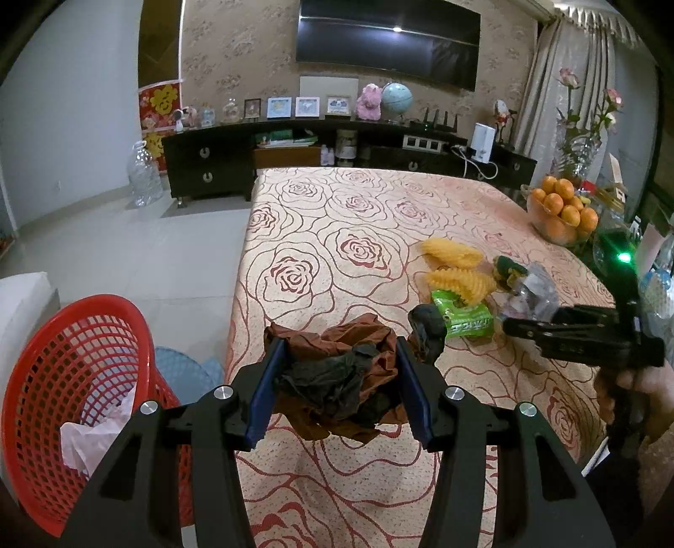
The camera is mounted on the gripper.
- What depth would a depth sensor at the camera report for the spot at (262, 231) (centimeters)? Tell me briefly.
- Close to 35.3 centimetres.
- Need to know if the spot at (366, 183) is further from the camera than the spot at (431, 267).
- Yep
- Need depth of the spot at (366, 364) from the camera. (Unit: centimeters) Tell me briefly.
- Looks like 10.1 centimetres.
- Estimate depth: the spot at (344, 494). (Unit: centimeters) Tell me briefly.
- Maybe 12.7 centimetres.
- Between the spot at (279, 79) and the spot at (262, 231), what's the distance (centimeters)? Answer in a sentence.
- The distance is about 150.2 centimetres.
- Determine whether the spot at (241, 329) or the spot at (279, 79) is closer to the camera. Tell me briefly.
- Closer: the spot at (241, 329)
